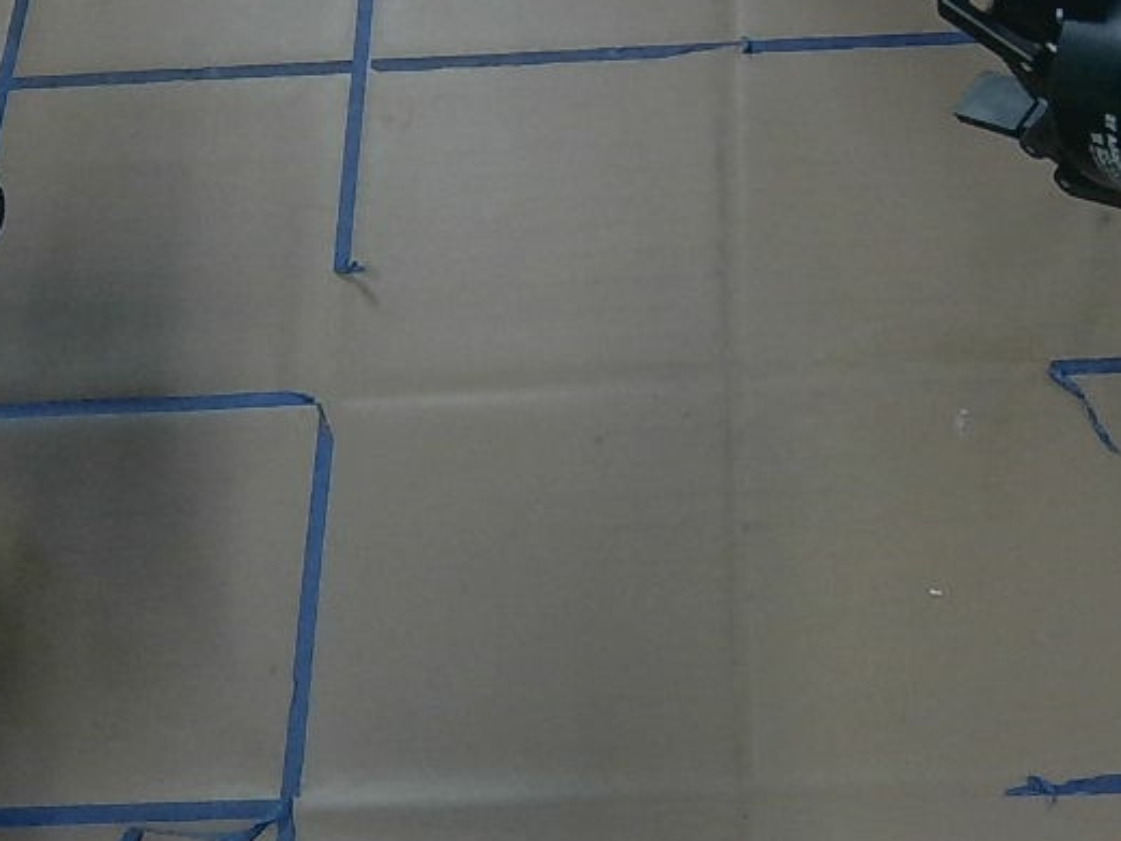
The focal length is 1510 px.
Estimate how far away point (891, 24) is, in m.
0.988
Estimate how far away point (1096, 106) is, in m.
0.442
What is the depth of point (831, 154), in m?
0.949
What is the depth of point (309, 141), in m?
0.976
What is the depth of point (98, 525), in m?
0.870
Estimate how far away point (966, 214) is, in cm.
92.0
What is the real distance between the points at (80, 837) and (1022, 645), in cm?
51.2
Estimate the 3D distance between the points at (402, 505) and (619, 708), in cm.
17.6
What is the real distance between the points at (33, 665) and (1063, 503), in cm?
58.1
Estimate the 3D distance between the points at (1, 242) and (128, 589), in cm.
25.6
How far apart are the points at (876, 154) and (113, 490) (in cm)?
50.2
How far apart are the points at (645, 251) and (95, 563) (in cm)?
36.9
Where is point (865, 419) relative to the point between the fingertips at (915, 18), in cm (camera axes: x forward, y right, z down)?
30.0, 1.3, 15.4
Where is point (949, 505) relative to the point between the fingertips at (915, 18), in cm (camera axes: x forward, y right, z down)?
27.7, 5.8, 20.2
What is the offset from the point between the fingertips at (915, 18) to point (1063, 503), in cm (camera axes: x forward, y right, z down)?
27.8, 12.2, 20.1
